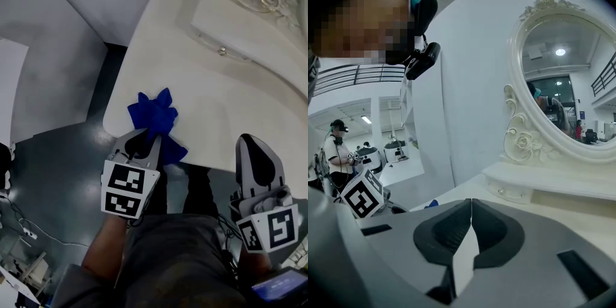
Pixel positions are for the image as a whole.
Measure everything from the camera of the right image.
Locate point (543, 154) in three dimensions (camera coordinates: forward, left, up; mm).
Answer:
(247, -284, -1)

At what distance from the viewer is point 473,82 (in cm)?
44.7

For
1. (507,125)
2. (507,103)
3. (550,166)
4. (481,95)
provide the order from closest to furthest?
(550,166) → (507,103) → (507,125) → (481,95)

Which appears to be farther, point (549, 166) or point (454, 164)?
point (454, 164)

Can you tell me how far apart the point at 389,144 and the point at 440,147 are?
152.0 cm

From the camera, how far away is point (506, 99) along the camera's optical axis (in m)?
0.31

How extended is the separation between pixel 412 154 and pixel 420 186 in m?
0.70

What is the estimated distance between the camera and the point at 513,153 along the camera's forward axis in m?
0.34

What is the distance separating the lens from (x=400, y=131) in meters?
3.22

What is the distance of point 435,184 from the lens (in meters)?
0.75

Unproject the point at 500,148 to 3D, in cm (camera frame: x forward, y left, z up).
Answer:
(41.8, -18.9, 2.5)

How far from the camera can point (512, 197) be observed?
25.1 cm

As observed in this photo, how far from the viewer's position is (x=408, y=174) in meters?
0.70

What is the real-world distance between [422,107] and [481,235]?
0.79 metres

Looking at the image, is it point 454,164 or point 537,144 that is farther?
point 454,164

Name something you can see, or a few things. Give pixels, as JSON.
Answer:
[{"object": "person", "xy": [337, 154]}]

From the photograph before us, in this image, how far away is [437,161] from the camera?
2.472 ft

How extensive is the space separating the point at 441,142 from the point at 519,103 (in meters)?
0.63
